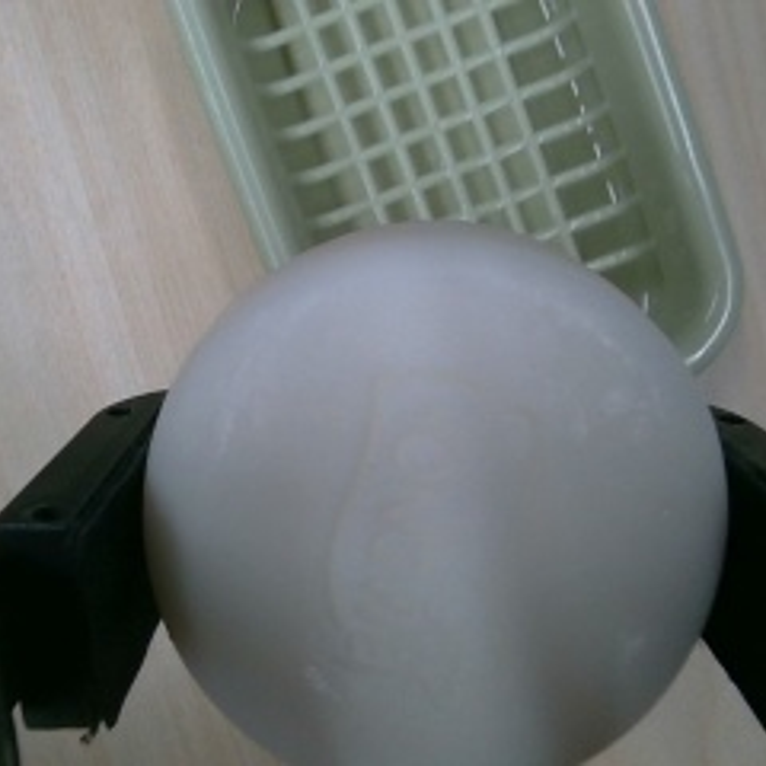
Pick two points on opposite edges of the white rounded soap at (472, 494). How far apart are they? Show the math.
Physical span ≈ 6.0 cm
Opposite edges: (148, 494), (722, 494)
Span in the image = 722 - 148 = 574 px
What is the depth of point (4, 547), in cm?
6.6
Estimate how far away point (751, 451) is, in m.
0.079
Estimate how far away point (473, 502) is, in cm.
6.5
